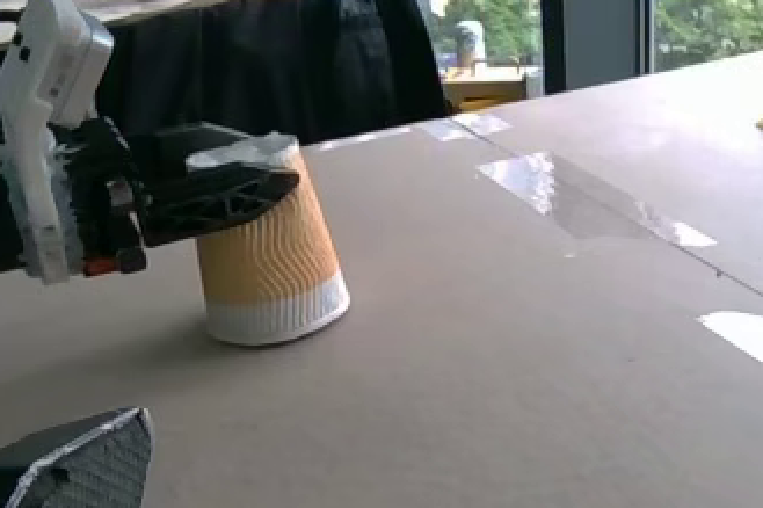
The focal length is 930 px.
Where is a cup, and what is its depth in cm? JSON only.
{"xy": [270, 272], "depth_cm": 42.8}
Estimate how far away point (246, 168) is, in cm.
40.6
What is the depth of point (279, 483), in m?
0.346
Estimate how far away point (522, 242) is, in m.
0.516
